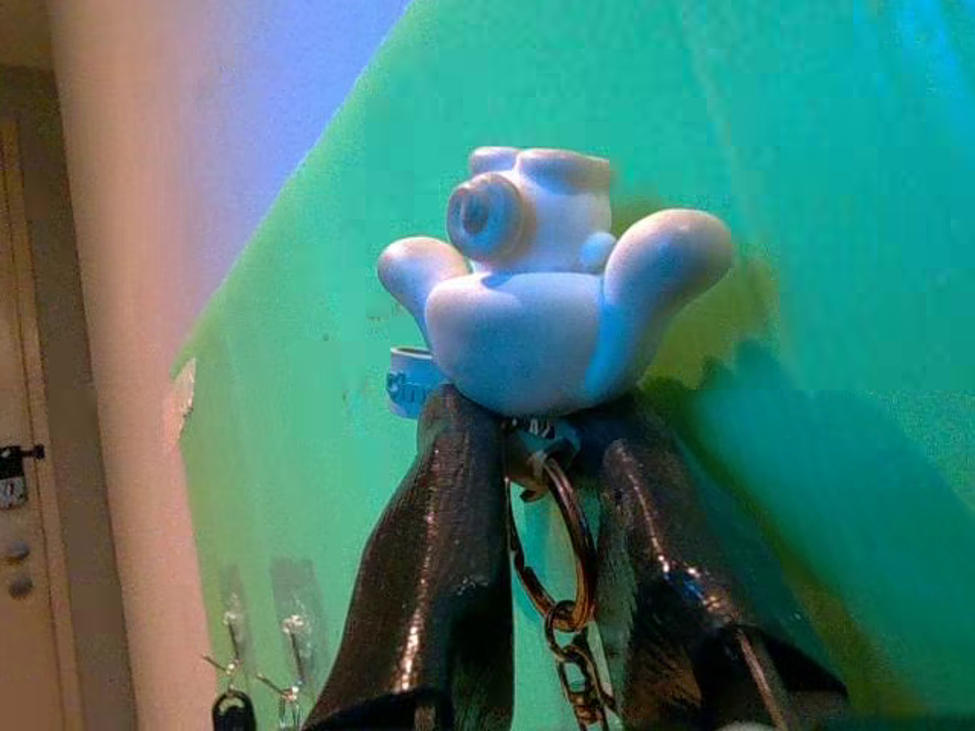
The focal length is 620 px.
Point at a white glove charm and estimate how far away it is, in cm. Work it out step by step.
Position in the image: (533, 312)
Edges: (453, 193), (653, 357)
Apparent span = sqrt((653 - 453)**2 + (357 - 193)**2) = 259 px
Actual span ~ 3.6 cm
Distance from the camera = focal length * actual span / apparent span = 620 * 3.6 / 259 = 8.6 cm
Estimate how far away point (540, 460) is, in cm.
8.8
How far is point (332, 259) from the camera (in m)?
0.187
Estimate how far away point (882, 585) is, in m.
0.077
